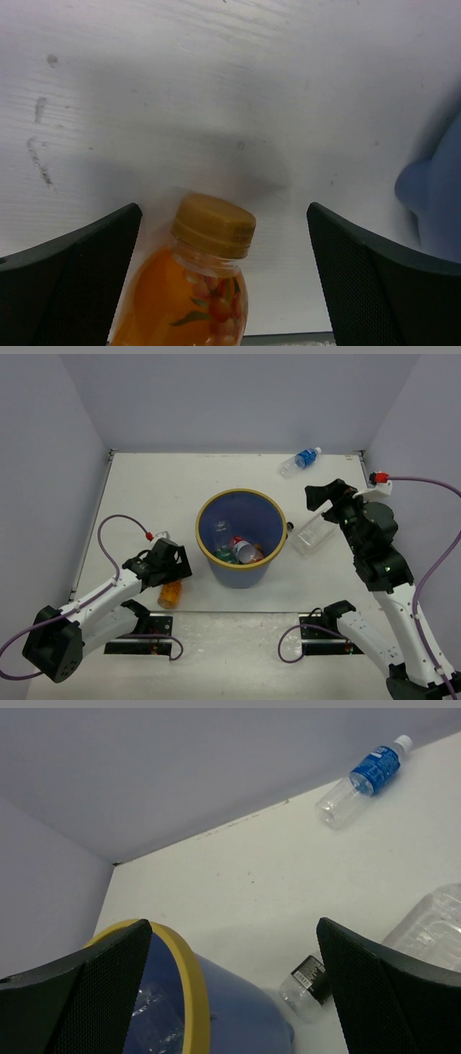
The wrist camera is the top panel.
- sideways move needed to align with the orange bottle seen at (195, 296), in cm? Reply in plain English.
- The TCP must translate sideways to align with the orange bottle seen at (195, 296), by 1.0 cm to the left.
